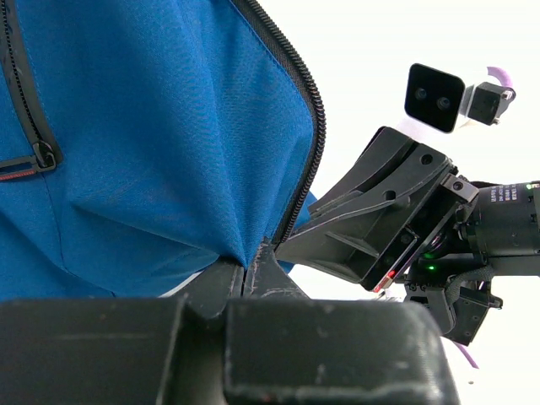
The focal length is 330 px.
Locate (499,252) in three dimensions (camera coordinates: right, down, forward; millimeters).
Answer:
(179, 36, 249)

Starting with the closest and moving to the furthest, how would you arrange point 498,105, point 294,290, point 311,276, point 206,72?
point 294,290
point 206,72
point 498,105
point 311,276

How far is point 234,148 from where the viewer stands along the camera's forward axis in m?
0.13

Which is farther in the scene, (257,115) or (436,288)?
(436,288)

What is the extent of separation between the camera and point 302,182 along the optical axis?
0.14m

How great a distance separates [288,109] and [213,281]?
7.2cm

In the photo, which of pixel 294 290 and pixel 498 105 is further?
pixel 498 105

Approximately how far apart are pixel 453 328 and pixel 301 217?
20.7 centimetres

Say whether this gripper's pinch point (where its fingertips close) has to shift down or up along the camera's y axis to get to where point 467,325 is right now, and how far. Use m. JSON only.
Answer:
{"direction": "down", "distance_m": 0.088}

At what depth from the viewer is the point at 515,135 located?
1.814 feet

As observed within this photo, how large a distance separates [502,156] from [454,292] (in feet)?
1.36

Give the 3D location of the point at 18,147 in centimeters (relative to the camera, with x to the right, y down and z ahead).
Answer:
(-11.9, -2.8, 15.9)

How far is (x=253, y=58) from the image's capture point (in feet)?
0.42

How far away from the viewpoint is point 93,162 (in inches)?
5.73

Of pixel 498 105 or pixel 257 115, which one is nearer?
pixel 257 115

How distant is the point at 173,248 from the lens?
158 mm

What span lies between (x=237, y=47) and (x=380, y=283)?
17.0 cm

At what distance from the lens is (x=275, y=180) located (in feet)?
0.42

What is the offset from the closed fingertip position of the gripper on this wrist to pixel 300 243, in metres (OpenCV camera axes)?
(0.027, 0.005, 0.040)

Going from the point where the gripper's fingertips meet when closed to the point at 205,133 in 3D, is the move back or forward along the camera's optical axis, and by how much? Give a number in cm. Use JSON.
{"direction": "back", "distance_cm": 3.4}

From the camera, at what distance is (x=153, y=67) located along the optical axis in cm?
11.4

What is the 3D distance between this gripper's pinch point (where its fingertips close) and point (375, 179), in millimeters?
105

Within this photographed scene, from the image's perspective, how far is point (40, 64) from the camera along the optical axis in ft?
0.47

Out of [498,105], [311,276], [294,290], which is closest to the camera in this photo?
[294,290]

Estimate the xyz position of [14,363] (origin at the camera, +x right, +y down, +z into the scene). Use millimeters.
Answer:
(-24, 15, 31)

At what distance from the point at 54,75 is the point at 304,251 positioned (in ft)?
0.50
